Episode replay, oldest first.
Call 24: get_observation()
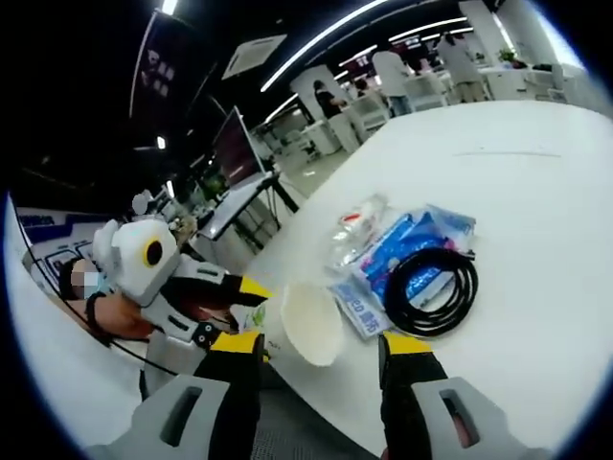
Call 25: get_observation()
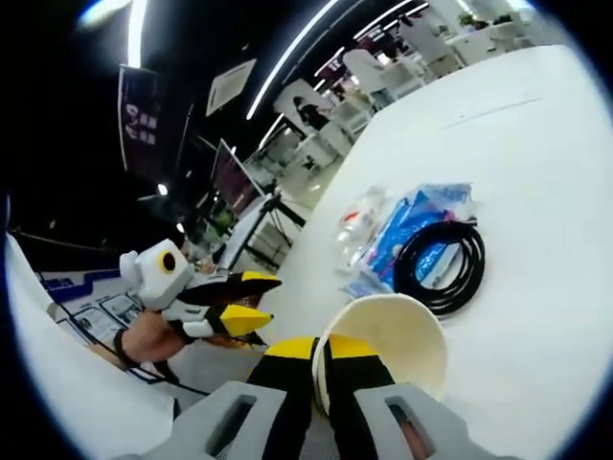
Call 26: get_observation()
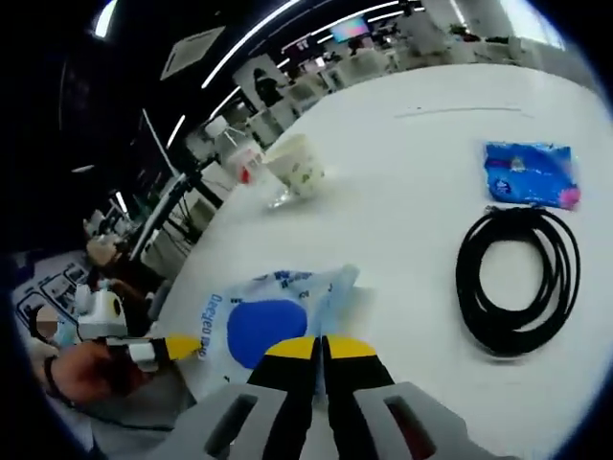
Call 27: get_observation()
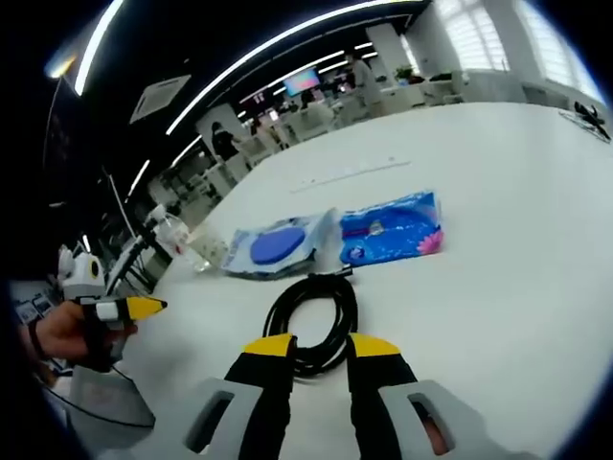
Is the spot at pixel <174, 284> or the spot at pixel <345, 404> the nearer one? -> spot at pixel <345, 404>
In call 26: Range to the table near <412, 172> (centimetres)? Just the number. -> 21.8
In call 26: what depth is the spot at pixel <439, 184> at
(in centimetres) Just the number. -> 18.6
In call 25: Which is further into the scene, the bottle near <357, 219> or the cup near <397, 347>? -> bottle
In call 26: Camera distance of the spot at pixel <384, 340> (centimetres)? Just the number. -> 13.1
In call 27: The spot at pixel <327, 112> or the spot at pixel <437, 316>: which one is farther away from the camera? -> spot at pixel <327, 112>
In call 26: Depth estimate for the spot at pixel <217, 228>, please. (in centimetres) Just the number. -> 44.8
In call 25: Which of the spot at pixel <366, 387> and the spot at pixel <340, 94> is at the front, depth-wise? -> spot at pixel <366, 387>
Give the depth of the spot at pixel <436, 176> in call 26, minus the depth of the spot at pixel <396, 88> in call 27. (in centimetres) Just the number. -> -203.6
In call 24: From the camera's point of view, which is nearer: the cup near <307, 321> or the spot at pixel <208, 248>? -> cup near <307, 321>
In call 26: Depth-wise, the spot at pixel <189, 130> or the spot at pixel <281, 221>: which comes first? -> spot at pixel <281, 221>
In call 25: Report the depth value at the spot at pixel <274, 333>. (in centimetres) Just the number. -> 39.9
